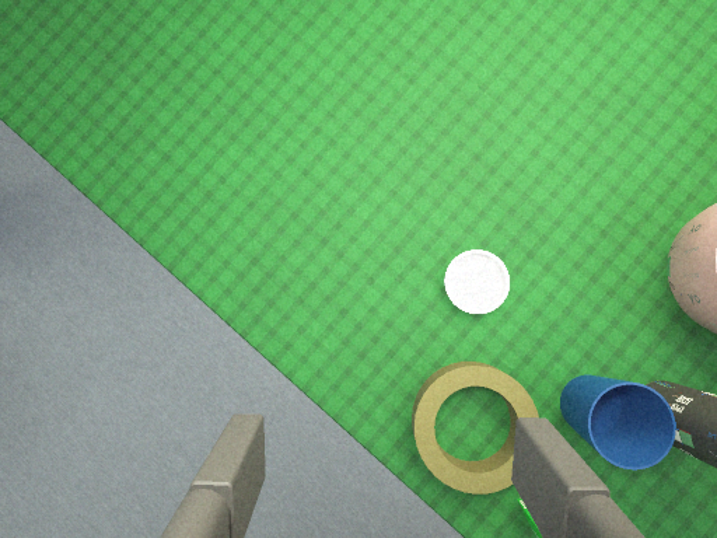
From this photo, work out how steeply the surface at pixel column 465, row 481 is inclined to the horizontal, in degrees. about 0 degrees
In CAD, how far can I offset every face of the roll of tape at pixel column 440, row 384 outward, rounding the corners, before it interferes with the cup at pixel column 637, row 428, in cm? about 3 cm
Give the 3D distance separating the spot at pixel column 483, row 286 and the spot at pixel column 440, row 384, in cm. about 10 cm
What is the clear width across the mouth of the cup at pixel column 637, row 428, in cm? about 6 cm
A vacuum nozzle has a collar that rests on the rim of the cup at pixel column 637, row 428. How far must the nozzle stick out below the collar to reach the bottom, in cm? about 5 cm
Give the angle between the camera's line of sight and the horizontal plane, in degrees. about 85 degrees
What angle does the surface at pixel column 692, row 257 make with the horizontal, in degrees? about 82 degrees
